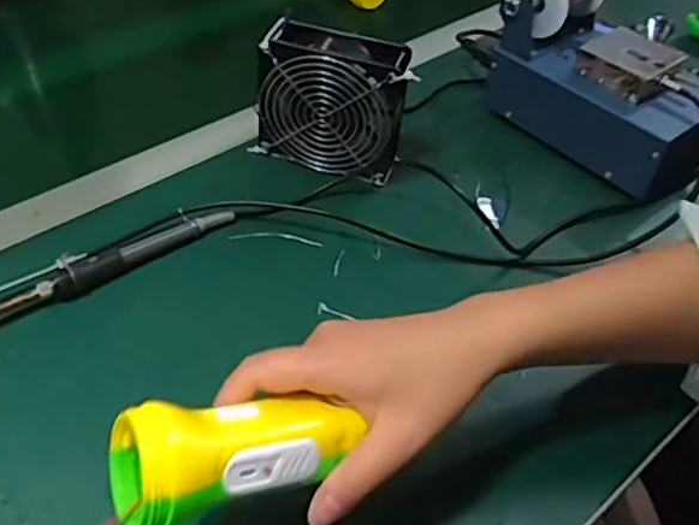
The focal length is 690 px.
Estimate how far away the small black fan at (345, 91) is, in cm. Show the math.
Opposite edges: (258, 45), (413, 81)
Physical span ≈ 13.6 cm
Span in the image = √((413 - 258)² + (81 - 45)²) = 159 px
Distance from the camera = focal length · physical span / span in the image = 690 · 13.6 / 159 = 59.0 cm
